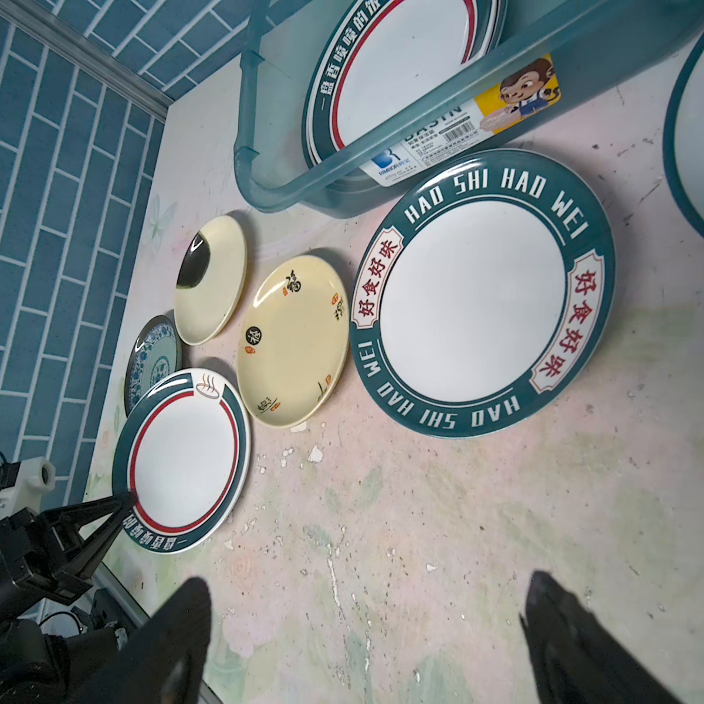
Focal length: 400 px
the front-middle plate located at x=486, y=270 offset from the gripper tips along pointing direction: 21 cm.
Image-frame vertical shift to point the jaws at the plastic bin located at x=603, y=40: Up.
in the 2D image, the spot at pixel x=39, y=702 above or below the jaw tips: Below.
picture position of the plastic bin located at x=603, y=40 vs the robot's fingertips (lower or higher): Higher.
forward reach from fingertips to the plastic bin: 19 cm.
